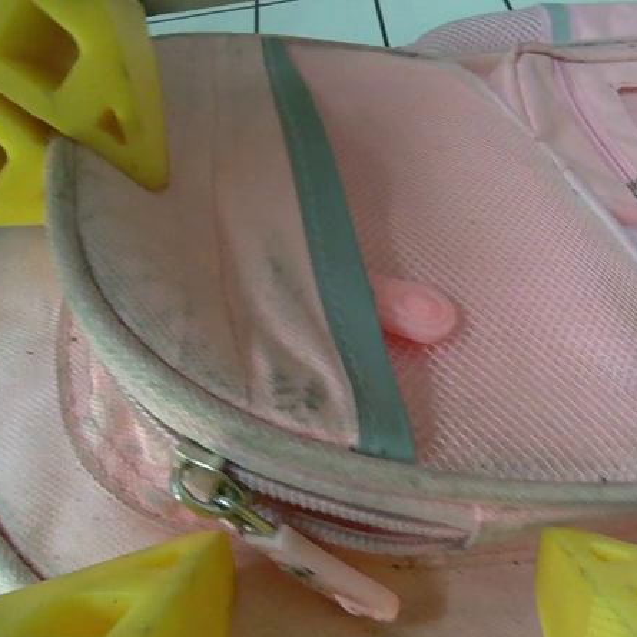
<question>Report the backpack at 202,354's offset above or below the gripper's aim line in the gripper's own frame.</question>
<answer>3.4 cm up</answer>
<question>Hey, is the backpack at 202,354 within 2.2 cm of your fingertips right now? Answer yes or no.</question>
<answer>No</answer>
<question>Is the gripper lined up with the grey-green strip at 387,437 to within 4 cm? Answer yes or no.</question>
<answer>Yes</answer>
